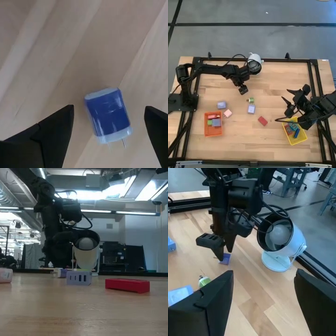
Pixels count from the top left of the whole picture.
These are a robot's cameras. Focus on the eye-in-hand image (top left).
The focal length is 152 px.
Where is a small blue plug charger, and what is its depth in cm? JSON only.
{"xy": [108, 115], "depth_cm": 10.5}
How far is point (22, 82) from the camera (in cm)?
12.3
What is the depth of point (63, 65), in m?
0.126
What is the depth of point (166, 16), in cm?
13.1
